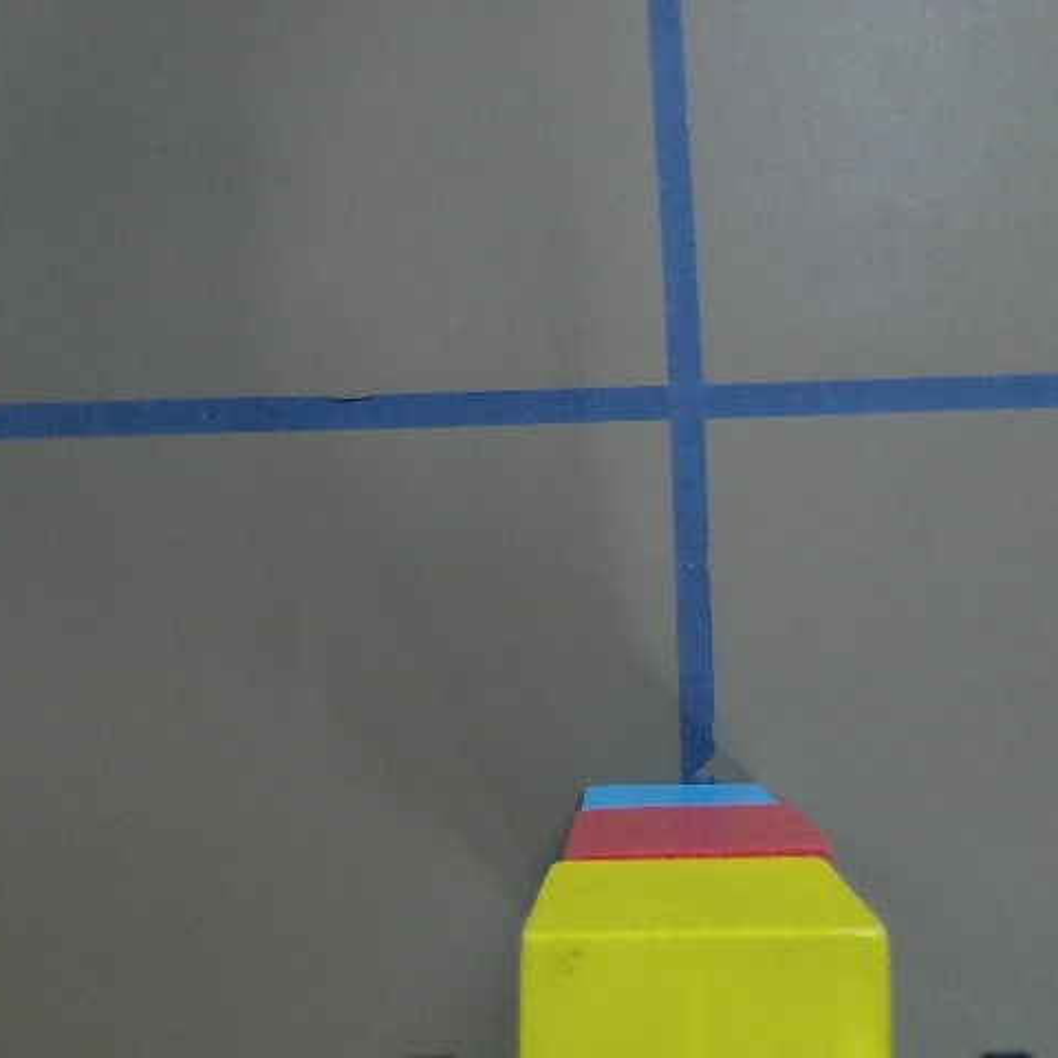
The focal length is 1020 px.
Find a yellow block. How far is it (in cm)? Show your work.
Location: (651, 957)
Opposite edges: (523, 957), (887, 957)
Size in the image = 887 - 523 = 364 px
Real size ≈ 5.5 cm
Depth = focal length × real size / size in the image = 1020 × 5.5 / 364 = 15.4 cm
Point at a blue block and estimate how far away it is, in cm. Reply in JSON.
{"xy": [660, 794], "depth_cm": 27.3}
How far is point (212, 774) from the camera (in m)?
0.289
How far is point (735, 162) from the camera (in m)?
0.312
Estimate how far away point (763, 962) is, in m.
0.155
